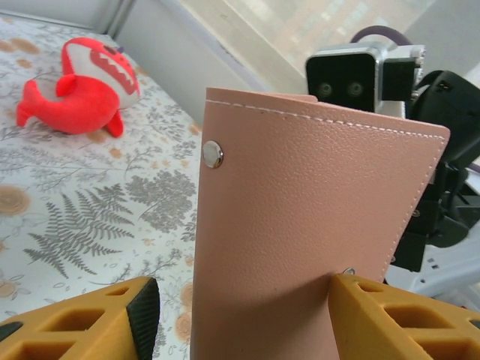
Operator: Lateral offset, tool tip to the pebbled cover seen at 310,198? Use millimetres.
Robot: 18 millimetres right
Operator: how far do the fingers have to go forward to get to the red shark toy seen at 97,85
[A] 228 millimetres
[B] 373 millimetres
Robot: B
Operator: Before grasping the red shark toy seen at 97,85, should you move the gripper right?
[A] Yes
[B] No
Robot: B
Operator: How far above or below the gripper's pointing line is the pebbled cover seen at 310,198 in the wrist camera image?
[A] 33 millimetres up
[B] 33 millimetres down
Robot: A
